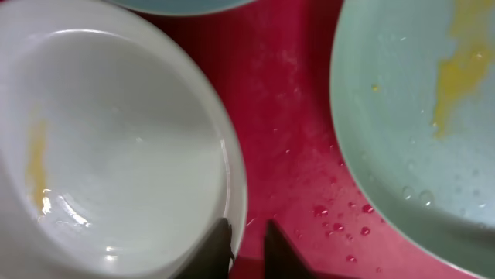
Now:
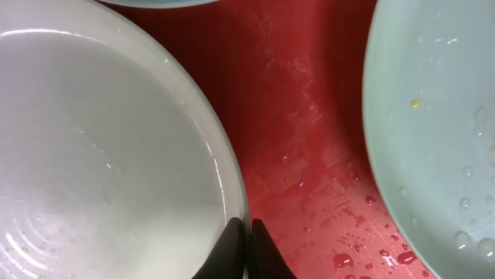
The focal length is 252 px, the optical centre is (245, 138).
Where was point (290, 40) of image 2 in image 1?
[279, 36]
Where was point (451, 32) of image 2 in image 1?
[402, 32]
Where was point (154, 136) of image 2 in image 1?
[171, 113]
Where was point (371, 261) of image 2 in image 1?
[342, 211]
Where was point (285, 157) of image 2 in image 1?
[275, 129]
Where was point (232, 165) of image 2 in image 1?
[233, 135]
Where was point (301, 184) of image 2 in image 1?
[287, 151]
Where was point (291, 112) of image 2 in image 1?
[279, 94]
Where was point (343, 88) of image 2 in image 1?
[320, 75]
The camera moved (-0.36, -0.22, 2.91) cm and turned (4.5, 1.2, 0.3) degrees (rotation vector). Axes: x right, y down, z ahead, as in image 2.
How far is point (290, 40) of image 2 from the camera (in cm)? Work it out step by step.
Match in image 1: (279, 36)
Lens distortion: small
Without the rotation = (279, 36) rotated by (-4.5, -1.2, -0.3) degrees = (272, 58)
Shift in x = 272 − 290 = -18 px
Pixels from centre = 272 − 245 = 27 px
Depth = (focal length × move right − pixels from centre × move ahead) / shift = (252 × (-0.36) − 27 × 2.91) / (-18) = (-90.72 − 78.57) / (-18) = -169.29 / (-18) = 9.4 cm
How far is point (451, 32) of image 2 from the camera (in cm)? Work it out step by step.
Match in image 1: (402, 32)
Lens distortion: small
Without the rotation = (402, 32) rotated by (-4.5, -1.2, -0.3) degrees = (390, 55)
Shift in x = 390 − 451 = -61 px
Pixels from centre = 390 − 245 = 145 px
Depth = (focal length × move right − pixels from centre × move ahead) / shift = (252 × (-0.36) − 145 × 2.91) / (-61) = (-90.72 − 421.95) / (-61) = -512.67 / (-61) = 8.4 cm
